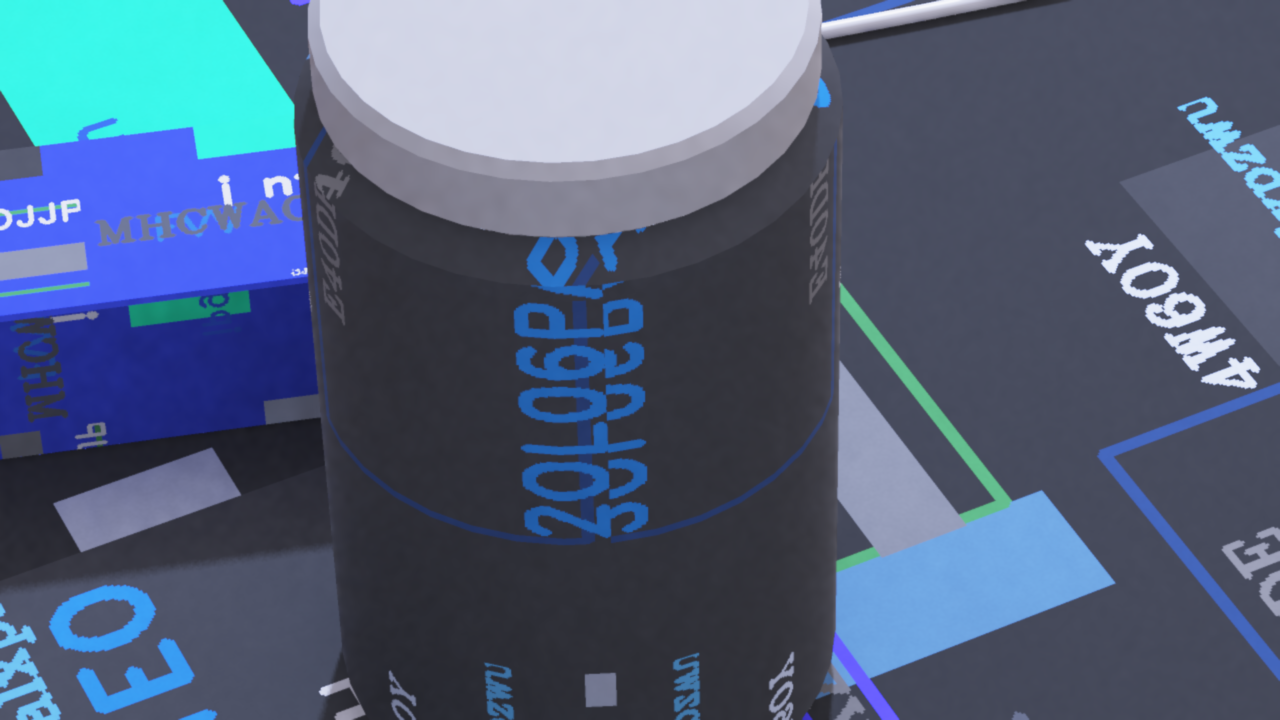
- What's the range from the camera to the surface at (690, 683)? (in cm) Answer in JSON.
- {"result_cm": 76.8}
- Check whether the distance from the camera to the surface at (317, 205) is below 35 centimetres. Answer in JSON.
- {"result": false}
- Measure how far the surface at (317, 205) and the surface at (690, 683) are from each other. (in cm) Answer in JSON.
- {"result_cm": 10.7}
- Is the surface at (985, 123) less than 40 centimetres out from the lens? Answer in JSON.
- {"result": false}
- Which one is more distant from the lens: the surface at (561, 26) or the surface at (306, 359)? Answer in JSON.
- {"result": "surface at (306, 359)"}
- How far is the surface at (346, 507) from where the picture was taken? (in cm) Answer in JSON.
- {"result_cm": 76.7}
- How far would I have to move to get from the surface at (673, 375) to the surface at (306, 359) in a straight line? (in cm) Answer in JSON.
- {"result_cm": 14.9}
